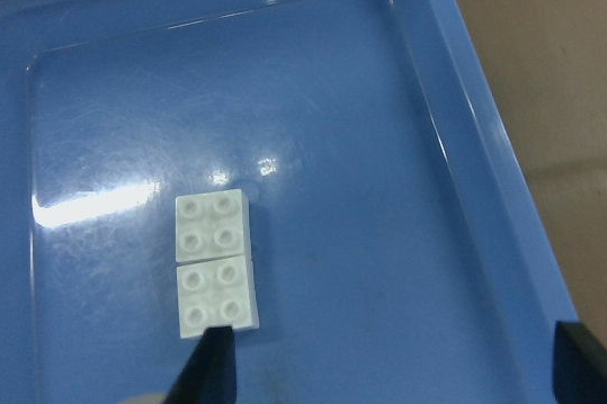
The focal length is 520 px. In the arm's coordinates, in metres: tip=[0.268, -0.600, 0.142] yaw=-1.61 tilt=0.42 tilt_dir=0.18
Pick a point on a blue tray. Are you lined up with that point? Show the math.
Blue tray: at (298, 69)
Going straight down, the gripper lands at: (400, 330)
Error right in the picture ≈ -0.058 m
Error up in the picture ≈ 0.159 m
Picture right, in the arm's axes = (cos(yaw), sin(yaw)) = (cos(-1.61), sin(-1.61)) = (-0.039, -0.999)
Picture up, in the arm's axes = (-sin(yaw), cos(yaw)) = (0.999, -0.039)
Move = error right × picture right + error up × picture up = -0.058 × (-0.039, -0.999) + 0.159 × (0.999, -0.039) = (0.161, 0.052) m
New position = tip + move = (0.268, -0.600) + (0.161, 0.052) = (0.429, -0.548) m
Length of the move = √(0.161² + 0.052²) = 0.169 m
Lined up (within 0.02 m)? 0.169 ≥ 0.02, so no
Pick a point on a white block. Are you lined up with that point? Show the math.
White block: at (216, 288)
Going straight down, the gripper lands at: (400, 330)
Error right in the picture ≈ -0.091 m
Error up in the picture ≈ 0.021 m
Picture right, in the arm's axes = (cos(yaw), sin(yaw)) = (cos(-1.61), sin(-1.61)) = (-0.039, -0.999)
Picture up, in the arm's axes = (-sin(yaw), cos(yaw)) = (0.999, -0.039)
Move = error right × picture right + error up × picture up = -0.091 × (-0.039, -0.999) + 0.021 × (0.999, -0.039) = (0.025, 0.090) m
New position = tip + move = (0.268, -0.600) + (0.025, 0.090) = (0.293, -0.510) m
Length of the move = √(0.025² + 0.090²) = 0.093 m
Lined up (within 0.02 m)? 0.093 ≥ 0.02, so no
